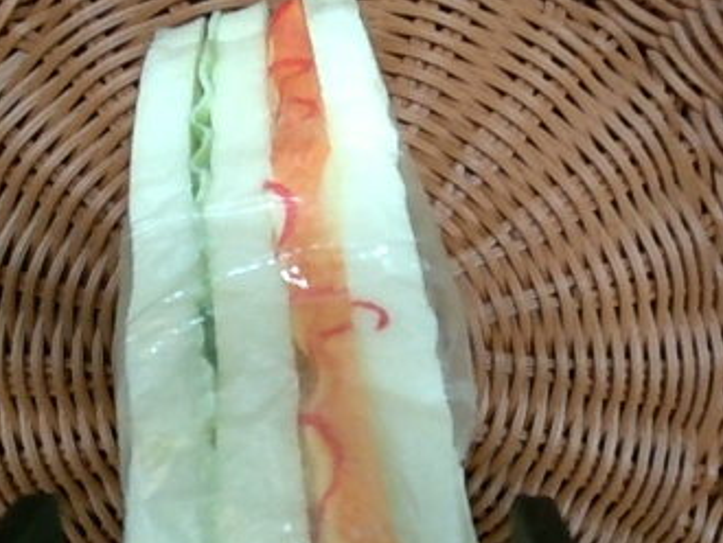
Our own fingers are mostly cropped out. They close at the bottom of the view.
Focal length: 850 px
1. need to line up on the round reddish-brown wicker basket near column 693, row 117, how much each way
9.6 centimeters to the right; 7.6 centimeters up
